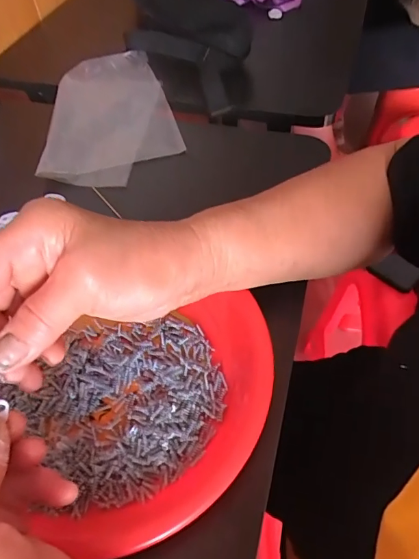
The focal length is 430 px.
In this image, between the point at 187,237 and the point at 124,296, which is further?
the point at 187,237

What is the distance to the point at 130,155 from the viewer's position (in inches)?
18.43

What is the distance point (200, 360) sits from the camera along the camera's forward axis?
12.23 inches

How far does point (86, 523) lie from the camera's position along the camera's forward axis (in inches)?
9.52

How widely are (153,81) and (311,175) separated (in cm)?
30.7

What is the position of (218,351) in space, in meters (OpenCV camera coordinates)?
(0.007, 0.053, 0.312)

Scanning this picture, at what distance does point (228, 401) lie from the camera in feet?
0.941

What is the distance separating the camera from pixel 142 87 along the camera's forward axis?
52.8 centimetres

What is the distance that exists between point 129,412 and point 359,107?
3.718 ft

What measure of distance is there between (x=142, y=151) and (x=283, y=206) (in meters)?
0.238

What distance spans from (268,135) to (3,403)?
395 mm

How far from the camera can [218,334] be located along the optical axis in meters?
0.319

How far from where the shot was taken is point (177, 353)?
1.028ft

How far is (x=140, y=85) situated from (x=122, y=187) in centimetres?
17.5

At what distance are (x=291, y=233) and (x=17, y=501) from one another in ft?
0.720

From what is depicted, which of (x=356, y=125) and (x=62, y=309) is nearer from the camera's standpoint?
(x=62, y=309)

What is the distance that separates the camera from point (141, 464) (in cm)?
26.5

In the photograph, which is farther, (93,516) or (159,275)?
(93,516)

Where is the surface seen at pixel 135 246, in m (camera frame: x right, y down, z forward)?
(-0.037, -0.017, 0.213)

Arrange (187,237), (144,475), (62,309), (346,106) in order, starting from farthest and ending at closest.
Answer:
(346,106)
(144,475)
(187,237)
(62,309)

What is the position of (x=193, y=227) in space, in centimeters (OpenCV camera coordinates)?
(-0.9, -3.0, 24.5)

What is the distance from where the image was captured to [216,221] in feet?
0.835

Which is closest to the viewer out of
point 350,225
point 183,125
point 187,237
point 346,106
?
point 187,237
